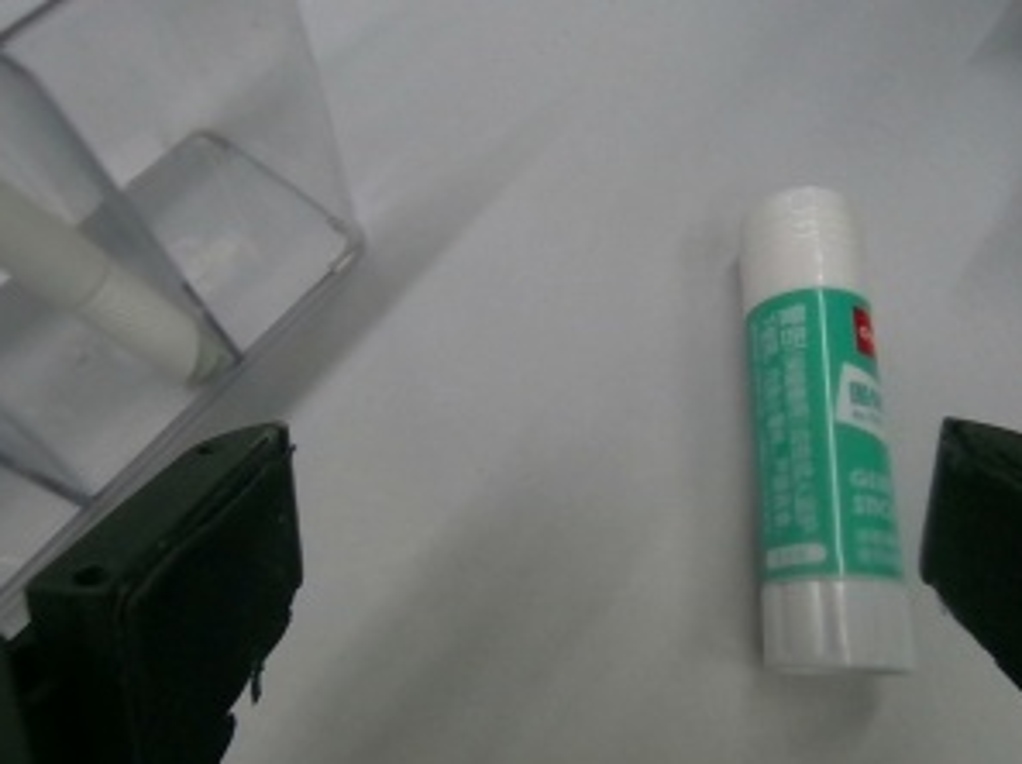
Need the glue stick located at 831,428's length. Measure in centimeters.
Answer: 9.9 cm.
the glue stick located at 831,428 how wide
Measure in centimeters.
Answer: 2.4 cm.
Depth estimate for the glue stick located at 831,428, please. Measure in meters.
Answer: 0.138 m.
